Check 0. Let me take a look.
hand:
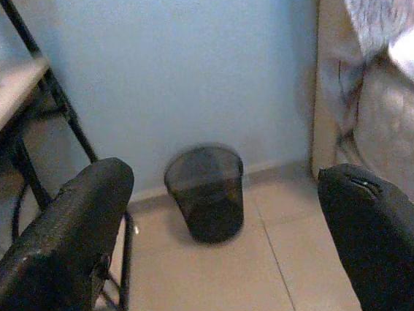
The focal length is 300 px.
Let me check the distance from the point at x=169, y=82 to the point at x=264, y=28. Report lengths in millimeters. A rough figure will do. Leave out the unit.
317

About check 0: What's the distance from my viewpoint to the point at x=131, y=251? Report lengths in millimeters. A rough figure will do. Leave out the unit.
1056

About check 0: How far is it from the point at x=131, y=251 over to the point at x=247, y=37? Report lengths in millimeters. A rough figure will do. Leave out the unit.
801

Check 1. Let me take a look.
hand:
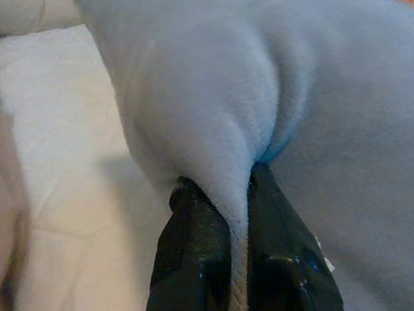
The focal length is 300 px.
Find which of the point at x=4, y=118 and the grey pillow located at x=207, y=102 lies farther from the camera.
point at x=4, y=118

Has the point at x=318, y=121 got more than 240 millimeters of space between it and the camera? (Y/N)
N.

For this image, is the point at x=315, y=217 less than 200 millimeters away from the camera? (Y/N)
Y.

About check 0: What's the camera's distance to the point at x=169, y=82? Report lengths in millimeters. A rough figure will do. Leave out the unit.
901

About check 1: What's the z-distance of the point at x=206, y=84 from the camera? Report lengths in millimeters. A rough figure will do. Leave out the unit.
83

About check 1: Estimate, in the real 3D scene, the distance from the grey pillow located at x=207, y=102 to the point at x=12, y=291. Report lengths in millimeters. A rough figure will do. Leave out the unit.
304

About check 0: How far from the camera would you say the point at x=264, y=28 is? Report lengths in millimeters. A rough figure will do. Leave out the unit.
848

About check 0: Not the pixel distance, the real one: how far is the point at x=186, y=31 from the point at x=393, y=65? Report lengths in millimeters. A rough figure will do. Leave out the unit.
513

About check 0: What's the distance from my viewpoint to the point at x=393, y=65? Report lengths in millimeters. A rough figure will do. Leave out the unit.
621

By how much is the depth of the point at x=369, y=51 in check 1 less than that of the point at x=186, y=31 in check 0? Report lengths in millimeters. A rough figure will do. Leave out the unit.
730

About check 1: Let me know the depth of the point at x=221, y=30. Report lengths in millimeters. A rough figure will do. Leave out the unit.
98

